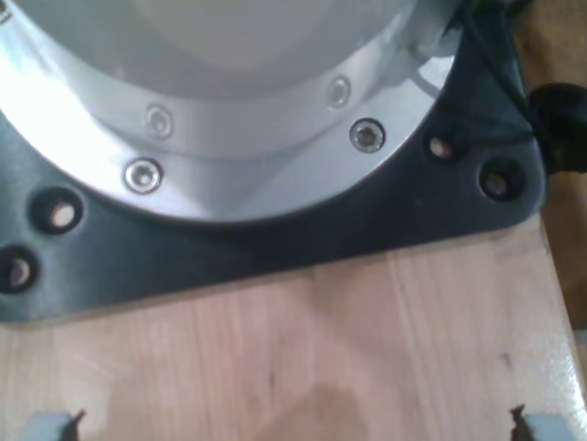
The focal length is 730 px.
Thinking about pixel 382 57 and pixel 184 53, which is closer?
pixel 184 53

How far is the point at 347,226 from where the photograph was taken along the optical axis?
0.599ft

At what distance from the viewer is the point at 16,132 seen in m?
0.181

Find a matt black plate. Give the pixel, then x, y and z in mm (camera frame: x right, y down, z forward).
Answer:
(290,241), at (-1, 5, 181)

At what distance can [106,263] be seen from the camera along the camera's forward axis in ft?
0.584

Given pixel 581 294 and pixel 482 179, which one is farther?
pixel 581 294

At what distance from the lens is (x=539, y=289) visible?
18.7 centimetres

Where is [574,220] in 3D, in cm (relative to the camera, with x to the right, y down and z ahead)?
(35.7, 0.0, 93.2)

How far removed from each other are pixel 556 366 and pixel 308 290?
0.065m

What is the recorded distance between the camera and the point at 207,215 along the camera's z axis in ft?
0.563

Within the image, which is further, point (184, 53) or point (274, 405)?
point (274, 405)

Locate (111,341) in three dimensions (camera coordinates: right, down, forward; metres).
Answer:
(-0.044, 0.029, 0.180)

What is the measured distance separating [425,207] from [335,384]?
5.0 centimetres

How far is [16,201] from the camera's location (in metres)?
0.179

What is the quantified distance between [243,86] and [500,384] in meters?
0.101

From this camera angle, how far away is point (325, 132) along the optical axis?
175 millimetres

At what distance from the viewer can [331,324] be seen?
18.3 cm
